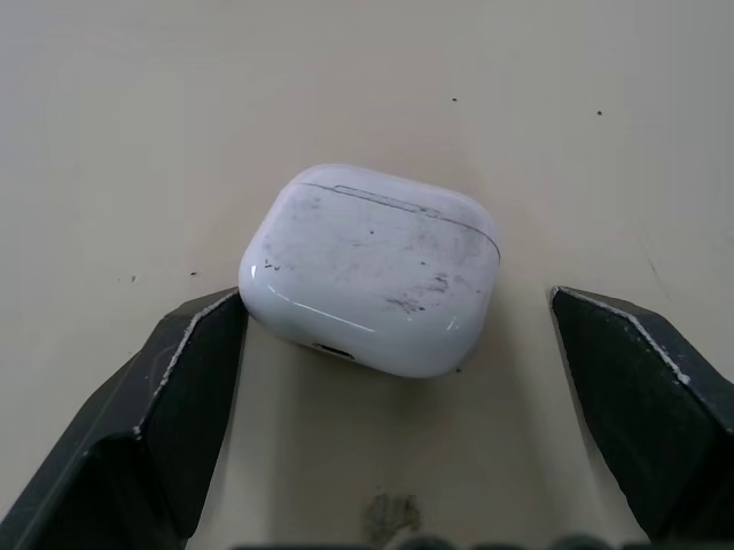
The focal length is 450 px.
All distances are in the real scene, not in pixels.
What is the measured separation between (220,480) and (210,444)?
0.02 metres

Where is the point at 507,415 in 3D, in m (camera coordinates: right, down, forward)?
(0.029, 0.029, 0.093)

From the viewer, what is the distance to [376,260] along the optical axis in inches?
3.37

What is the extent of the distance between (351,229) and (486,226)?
0.090 feet

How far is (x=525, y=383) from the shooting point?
9.7cm

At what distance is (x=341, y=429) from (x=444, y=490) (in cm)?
2.3

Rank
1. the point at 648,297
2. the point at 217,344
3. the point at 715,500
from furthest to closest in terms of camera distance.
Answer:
the point at 648,297 → the point at 217,344 → the point at 715,500

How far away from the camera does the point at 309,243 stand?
88 millimetres

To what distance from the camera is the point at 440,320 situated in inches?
3.14

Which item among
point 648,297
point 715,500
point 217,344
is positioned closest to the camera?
point 715,500

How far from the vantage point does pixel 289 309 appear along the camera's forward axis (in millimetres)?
84

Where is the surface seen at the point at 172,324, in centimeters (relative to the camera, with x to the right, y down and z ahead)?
(-3.1, 0.8, 7.2)

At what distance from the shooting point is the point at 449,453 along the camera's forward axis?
0.293 ft

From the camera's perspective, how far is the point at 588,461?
0.291 feet

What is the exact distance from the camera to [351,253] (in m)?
0.09

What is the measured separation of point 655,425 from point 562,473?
0.091 feet

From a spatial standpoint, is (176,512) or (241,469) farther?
(241,469)

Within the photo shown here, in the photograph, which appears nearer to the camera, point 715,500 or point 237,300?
point 715,500

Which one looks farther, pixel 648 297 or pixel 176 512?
pixel 648 297

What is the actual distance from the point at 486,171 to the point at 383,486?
0.08 m

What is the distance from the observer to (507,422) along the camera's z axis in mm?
93

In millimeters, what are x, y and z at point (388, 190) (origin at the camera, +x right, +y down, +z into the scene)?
(4, -18, 96)

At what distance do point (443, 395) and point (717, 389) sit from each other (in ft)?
0.16
